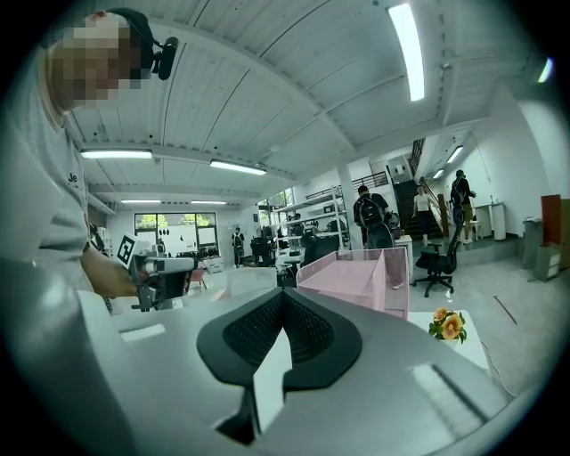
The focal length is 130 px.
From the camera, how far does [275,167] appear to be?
3.47 m

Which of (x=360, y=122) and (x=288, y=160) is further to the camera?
(x=288, y=160)

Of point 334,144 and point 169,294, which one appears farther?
point 334,144

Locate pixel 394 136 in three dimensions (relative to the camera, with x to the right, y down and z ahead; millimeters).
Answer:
(2279, -1826, 2094)

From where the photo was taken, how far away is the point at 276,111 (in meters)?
1.65

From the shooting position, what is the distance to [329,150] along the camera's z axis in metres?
2.84

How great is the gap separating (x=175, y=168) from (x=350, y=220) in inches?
165.01

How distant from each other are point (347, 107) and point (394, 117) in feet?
3.29

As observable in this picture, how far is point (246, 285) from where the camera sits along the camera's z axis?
40.49 inches

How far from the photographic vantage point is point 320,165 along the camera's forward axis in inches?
134.19

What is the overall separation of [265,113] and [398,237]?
290.8 centimetres

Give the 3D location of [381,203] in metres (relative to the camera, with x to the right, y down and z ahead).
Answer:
(1.427, -0.294, 1.758)

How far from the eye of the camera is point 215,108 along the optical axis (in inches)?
53.84

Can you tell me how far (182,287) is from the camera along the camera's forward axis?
9.27 inches

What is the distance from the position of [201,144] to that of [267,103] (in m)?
1.40

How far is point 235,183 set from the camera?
3.98 meters

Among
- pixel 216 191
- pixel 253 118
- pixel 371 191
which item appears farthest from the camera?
pixel 371 191
